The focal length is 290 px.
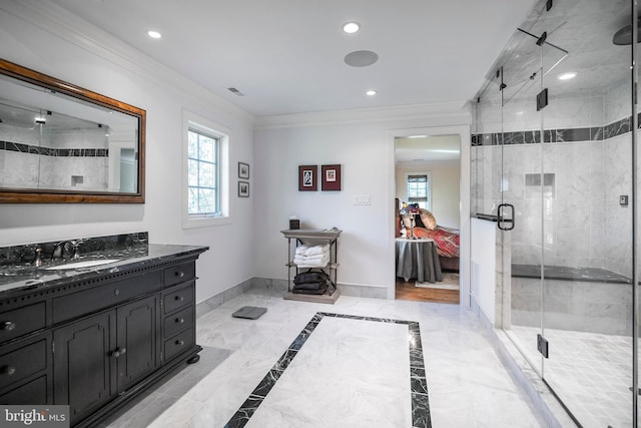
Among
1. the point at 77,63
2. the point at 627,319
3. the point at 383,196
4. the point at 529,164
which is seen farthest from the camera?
the point at 383,196

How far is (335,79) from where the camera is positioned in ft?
9.59

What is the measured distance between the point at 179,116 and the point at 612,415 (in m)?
3.78

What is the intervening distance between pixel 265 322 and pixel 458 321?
2022mm

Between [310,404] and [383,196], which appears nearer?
[310,404]

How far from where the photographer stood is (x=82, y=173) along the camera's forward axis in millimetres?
2018

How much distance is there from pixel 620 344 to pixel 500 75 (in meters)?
2.32

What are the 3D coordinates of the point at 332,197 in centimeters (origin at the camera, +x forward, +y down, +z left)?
(405, -22, -16)

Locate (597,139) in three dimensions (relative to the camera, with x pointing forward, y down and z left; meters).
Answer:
(1.83, -0.46, -1.72)

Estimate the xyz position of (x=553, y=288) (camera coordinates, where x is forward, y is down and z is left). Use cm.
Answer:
(225, 56, -177)

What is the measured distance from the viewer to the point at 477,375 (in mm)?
2121

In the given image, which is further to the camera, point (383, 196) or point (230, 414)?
point (383, 196)

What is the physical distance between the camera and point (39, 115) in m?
1.79

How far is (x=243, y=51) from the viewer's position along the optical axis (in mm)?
2395

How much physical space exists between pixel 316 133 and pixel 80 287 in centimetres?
322

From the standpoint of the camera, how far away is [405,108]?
3.71m

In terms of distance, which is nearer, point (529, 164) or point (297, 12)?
point (297, 12)

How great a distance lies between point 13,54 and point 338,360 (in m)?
2.85

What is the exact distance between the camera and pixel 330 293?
3844 millimetres

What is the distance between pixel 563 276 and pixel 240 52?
3.06 metres

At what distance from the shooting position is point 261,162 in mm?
4312

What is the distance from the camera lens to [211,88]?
3160mm

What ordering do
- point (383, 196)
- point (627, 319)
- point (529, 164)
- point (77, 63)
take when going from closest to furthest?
point (627, 319), point (77, 63), point (529, 164), point (383, 196)
